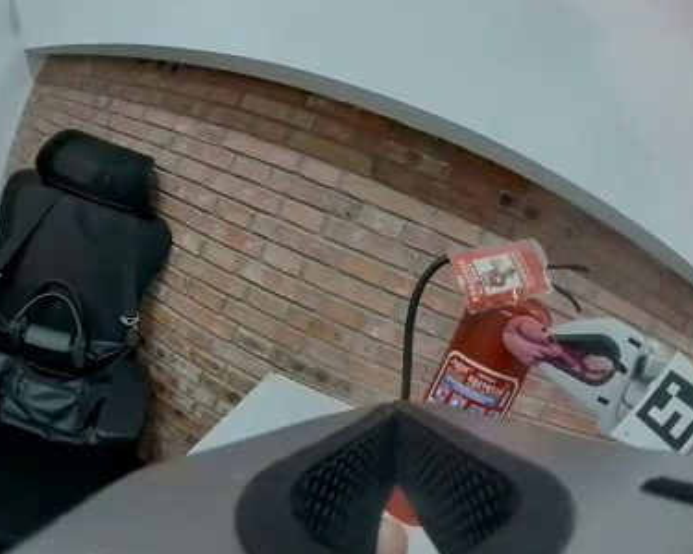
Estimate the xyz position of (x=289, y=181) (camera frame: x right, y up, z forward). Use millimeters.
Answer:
(-148, 238, 685)

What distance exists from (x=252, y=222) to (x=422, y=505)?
0.71 m

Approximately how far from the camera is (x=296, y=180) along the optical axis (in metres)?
0.68

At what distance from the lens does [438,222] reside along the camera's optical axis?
24.85 inches

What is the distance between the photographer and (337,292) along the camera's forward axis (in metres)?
0.68

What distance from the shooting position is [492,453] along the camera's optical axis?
64 millimetres

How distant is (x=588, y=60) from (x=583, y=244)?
471 mm

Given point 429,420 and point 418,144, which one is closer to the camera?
point 429,420

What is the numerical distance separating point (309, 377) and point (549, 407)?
2.180 ft

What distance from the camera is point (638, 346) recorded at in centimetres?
18.3

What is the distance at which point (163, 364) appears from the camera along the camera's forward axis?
0.79 m

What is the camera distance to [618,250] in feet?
1.80

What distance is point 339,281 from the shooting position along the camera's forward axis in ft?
2.23

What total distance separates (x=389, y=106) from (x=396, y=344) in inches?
21.69

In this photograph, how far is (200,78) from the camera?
71.3 centimetres

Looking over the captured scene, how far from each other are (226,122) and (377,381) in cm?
80.8

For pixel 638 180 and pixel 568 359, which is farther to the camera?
pixel 638 180

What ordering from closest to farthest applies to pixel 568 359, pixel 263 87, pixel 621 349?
pixel 621 349
pixel 568 359
pixel 263 87

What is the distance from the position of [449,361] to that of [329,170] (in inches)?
20.40

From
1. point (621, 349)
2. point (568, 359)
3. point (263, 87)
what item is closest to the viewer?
point (621, 349)

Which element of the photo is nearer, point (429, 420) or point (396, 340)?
point (429, 420)

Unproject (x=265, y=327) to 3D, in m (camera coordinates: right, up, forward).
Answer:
(-0.211, -0.131, 0.719)

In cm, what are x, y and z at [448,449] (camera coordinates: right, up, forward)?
(3.0, -5.4, 7.5)
